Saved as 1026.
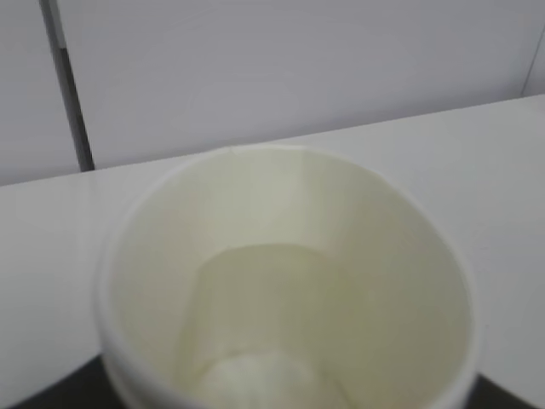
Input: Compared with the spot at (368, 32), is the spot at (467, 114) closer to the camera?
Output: no
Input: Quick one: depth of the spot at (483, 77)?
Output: 45.5 cm
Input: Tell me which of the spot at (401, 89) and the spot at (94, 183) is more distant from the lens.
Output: the spot at (401, 89)
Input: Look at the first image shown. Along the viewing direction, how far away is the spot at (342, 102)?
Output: 41.5 cm
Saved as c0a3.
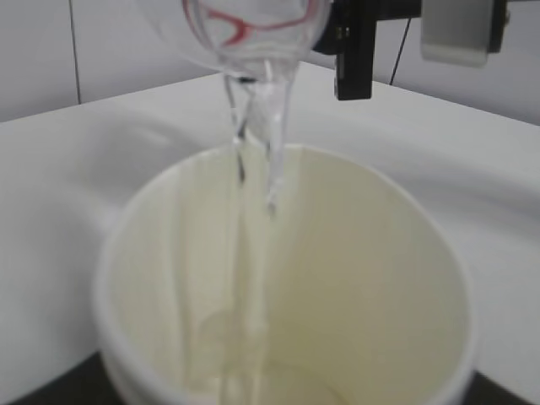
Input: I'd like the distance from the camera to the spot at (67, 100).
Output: 39.7 cm
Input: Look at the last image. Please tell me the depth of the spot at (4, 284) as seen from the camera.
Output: 20.6 cm
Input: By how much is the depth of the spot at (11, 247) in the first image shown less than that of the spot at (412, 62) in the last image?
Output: 25.8 cm
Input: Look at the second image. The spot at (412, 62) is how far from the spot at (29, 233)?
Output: 48.5 cm
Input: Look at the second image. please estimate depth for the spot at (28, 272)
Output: 21.5 cm
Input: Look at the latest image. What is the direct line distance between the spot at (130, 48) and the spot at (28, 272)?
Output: 29.7 cm
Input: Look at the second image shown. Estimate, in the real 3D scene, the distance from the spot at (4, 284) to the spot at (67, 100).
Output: 24.0 cm
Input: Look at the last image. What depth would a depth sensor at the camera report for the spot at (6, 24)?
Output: 35.2 cm
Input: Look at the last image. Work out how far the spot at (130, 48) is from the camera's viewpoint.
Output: 43.9 cm
